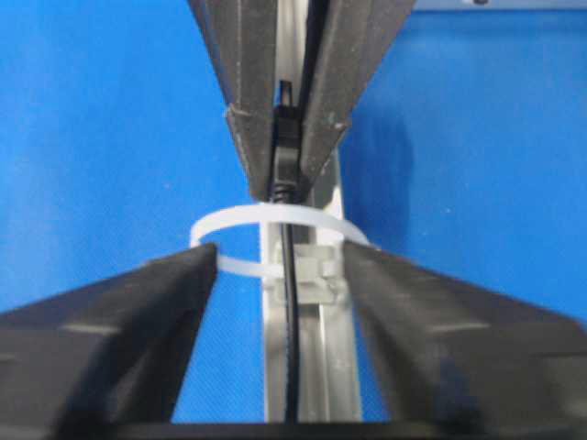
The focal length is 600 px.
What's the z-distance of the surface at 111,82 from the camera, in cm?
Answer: Approximately 26.3 cm.
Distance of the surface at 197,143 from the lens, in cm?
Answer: Somewhere near 25.0 cm.
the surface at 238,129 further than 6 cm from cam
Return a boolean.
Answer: true
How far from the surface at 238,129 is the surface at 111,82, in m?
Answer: My estimate is 0.135 m.
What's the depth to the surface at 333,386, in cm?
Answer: I'd estimate 18.1 cm.
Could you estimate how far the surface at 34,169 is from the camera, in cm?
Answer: The depth is 24.4 cm.
